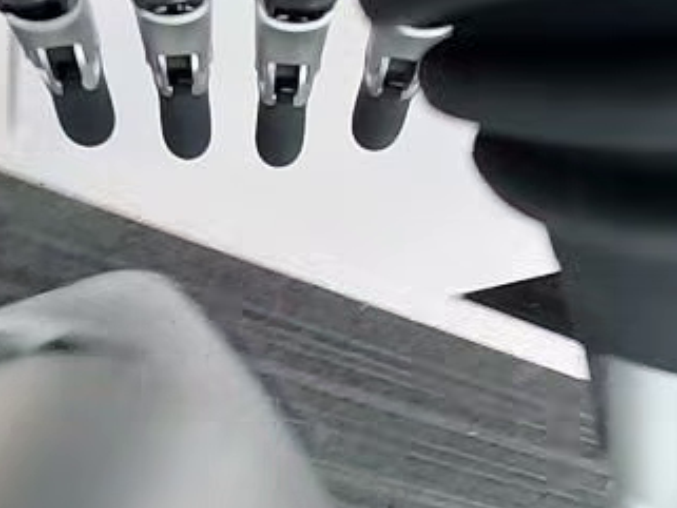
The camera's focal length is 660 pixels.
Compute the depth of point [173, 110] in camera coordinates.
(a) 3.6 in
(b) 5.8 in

b

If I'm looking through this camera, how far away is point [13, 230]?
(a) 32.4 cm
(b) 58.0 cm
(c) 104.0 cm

b

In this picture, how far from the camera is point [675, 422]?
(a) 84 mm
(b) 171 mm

a

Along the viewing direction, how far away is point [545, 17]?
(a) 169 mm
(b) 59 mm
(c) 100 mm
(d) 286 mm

b

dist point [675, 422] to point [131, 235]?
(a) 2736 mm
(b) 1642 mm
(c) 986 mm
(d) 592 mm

d

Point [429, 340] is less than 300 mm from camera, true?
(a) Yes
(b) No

b

